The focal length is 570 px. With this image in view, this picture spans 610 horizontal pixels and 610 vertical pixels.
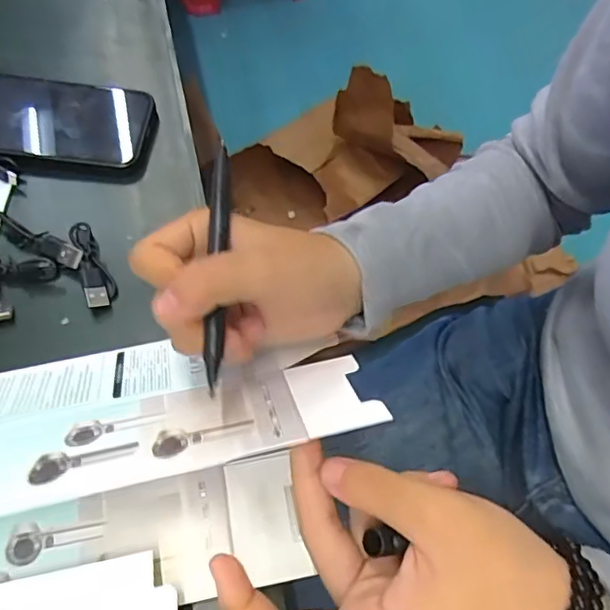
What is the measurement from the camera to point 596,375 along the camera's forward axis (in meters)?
0.373

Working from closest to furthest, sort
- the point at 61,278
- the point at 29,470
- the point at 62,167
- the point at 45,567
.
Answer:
the point at 29,470, the point at 45,567, the point at 61,278, the point at 62,167

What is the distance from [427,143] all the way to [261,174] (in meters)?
0.364

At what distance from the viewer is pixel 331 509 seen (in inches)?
9.39

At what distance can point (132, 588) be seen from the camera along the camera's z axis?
0.800 feet

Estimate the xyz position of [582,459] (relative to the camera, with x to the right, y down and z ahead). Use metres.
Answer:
(0.177, 0.099, 0.366)

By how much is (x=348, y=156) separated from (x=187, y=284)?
41.42 inches

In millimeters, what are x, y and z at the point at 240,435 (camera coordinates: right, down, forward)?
(-28, 56, 245)

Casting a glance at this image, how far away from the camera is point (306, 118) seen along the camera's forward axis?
120.4 centimetres

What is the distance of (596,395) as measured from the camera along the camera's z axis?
14.53 inches

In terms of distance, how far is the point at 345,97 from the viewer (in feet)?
3.474

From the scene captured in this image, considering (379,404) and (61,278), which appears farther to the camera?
(61,278)

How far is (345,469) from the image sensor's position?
9.27 inches

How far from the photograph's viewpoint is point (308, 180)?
125.0 cm

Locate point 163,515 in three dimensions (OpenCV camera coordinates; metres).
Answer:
(-0.068, 0.100, 0.273)

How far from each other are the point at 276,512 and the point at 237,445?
0.063 m

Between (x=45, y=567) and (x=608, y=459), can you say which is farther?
(x=608, y=459)

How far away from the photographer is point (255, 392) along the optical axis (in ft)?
0.896

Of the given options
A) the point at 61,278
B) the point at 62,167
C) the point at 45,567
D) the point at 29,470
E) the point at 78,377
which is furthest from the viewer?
the point at 62,167

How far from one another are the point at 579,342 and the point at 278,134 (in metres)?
0.926

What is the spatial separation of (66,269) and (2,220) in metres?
0.055

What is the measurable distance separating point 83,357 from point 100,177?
0.454 feet

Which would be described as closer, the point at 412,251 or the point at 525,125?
the point at 412,251
